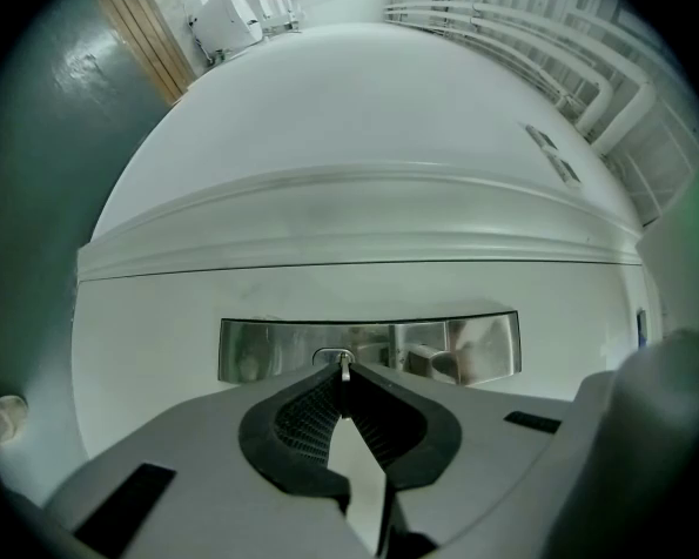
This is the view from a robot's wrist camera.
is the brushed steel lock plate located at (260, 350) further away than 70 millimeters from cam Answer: Yes.
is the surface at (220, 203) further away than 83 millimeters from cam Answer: Yes.
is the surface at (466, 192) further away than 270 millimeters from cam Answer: No.
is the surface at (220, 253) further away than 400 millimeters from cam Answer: No.
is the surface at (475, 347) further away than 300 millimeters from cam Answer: No.
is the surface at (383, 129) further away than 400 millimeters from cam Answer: No.
